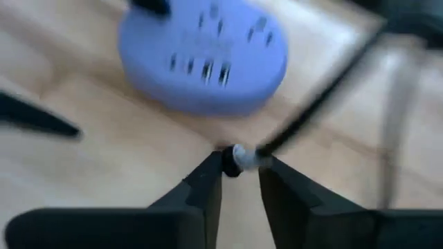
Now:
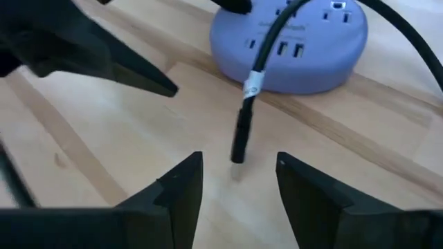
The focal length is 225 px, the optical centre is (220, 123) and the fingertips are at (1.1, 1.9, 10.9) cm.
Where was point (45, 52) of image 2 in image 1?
out of view
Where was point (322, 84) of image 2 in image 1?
[245, 110]
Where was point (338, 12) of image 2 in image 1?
[261, 31]
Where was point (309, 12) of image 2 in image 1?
[233, 26]
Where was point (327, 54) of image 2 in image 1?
[253, 81]
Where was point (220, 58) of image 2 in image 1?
[134, 75]
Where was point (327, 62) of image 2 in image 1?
[253, 90]
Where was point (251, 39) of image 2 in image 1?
[172, 53]
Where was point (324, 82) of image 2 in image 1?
[247, 108]
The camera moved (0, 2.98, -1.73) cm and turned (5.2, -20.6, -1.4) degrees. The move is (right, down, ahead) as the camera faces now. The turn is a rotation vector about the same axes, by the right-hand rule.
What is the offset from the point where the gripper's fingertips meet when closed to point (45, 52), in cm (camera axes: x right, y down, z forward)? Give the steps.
Same point in image 1: out of view, so can't triangulate
Depth by eye ≈ 11.1 cm
Right of the camera = (x - centre x) * depth / focal length = (45 - 220) * 11.1 / 225 = -8.6 cm
Down from the camera = (y - centre y) * depth / focal length = (52 - 123) * 11.1 / 225 = -3.5 cm
Offset = (right, down, depth) - fingertips = (-8.6, -3.5, 11.1) - (1.1, 1.9, 10.9) = (-9.7, -5.4, 0.2) cm
Would the fingertips close on that exact spot? no
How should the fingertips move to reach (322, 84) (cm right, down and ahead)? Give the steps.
Same point in image 1: (245, 110)
Lens distortion: small
Corrected for the turn = (245, 110) rotated by (-5.2, 20.6, 1.4) degrees = (334, 132)
Disparity in y = 132 - 84 = 48 px
Pixels from centre = 132 - 123 = 9 px
Depth = (focal length * move down - pixels from centre * move ahead) / disparity = (225 * 2.98 - 9 * (-1.73)) / 48 = (670.5 - (-15.57)) / 48 = 686.07 / 48 = 14.3 cm
Right of the camera = (x - centre x) * depth / focal length = (322 - 220) * 14.3 / 225 = 6.5 cm
Down from the camera = (y - centre y) * depth / focal length = (84 - 123) * 14.3 / 225 = -2.5 cm
Offset = (right, down, depth) - fingertips = (6.5, -2.5, 14.3) - (1.1, 1.9, 10.9) = (5.4, -4.4, 3.4) cm
Would the fingertips close on that exact spot? no
